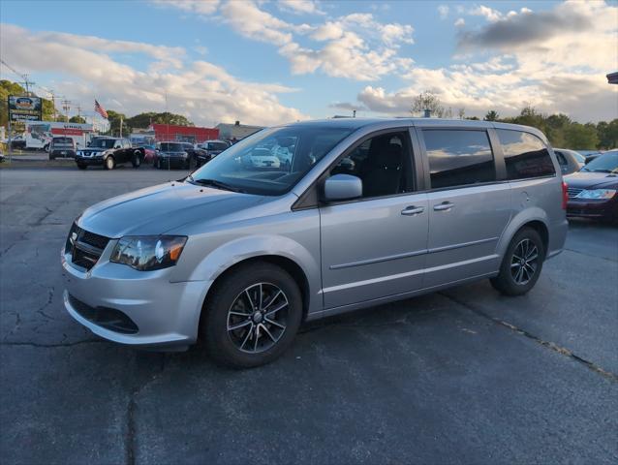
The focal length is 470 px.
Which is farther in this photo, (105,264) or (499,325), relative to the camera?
(499,325)

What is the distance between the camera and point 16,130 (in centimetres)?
7444

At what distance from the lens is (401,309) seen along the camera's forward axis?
4.60 metres

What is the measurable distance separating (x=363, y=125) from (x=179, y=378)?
2.41 meters

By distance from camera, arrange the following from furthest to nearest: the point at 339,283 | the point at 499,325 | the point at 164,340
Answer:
the point at 499,325 > the point at 339,283 > the point at 164,340

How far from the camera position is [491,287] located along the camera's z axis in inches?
214

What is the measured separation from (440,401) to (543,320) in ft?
6.71

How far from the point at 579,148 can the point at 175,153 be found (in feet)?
140

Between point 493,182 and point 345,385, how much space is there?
263 cm

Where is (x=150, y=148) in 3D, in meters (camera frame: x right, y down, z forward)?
(-12.22, -6.47, 36.19)

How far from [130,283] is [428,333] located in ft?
8.23

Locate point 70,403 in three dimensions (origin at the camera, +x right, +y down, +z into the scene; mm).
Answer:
(-1448, 1037, 2844)

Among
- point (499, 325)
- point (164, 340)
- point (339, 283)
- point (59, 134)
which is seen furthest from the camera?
point (59, 134)

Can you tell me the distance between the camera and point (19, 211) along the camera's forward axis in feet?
31.2

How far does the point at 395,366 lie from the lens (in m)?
3.46

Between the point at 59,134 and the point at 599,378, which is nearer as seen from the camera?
the point at 599,378

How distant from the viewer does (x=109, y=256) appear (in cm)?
300

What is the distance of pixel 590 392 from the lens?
3.20 metres

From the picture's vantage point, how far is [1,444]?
2.46 metres

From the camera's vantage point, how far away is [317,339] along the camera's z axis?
12.7 feet

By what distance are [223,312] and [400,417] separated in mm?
1289

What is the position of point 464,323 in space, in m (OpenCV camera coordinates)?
(1.44, 0.84, 4.33)
